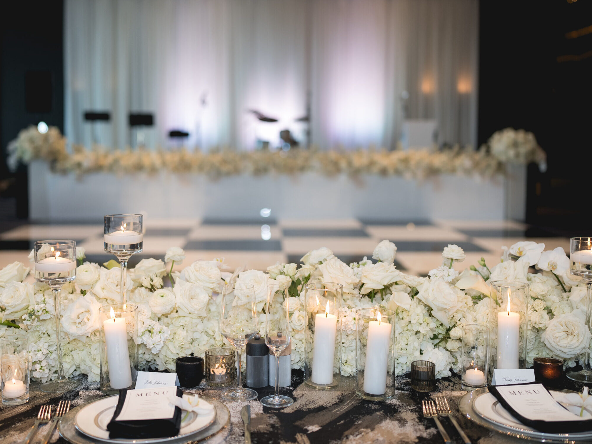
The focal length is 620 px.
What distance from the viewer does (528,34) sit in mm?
9297

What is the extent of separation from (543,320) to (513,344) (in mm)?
164

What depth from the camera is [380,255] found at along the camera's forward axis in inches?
58.0

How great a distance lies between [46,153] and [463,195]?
4.56 m

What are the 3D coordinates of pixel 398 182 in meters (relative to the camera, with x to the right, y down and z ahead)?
(1.13, -0.44, 6.80)

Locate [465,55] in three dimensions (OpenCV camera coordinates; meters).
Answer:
(3.09, -3.05, 11.29)

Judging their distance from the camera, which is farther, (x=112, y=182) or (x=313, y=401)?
(x=112, y=182)

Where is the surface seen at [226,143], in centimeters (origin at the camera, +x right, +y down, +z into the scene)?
(-121, -136, 1063)

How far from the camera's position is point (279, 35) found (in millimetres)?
11177

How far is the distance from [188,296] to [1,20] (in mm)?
10731

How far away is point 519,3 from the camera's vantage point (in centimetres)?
968

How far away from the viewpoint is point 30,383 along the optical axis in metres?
1.27

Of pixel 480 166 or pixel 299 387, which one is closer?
pixel 299 387

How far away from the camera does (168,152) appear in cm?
763

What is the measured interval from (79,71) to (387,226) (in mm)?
7181

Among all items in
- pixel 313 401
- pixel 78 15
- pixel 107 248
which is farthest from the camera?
pixel 78 15

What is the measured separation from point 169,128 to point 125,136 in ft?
2.60

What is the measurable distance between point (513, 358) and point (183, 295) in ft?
2.29

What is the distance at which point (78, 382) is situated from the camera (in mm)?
1254

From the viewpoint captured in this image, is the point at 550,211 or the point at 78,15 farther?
the point at 78,15

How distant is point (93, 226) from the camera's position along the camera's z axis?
6.18 metres

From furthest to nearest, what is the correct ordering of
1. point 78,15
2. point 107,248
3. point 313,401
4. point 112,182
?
point 78,15
point 112,182
point 107,248
point 313,401

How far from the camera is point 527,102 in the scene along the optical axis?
9.05m
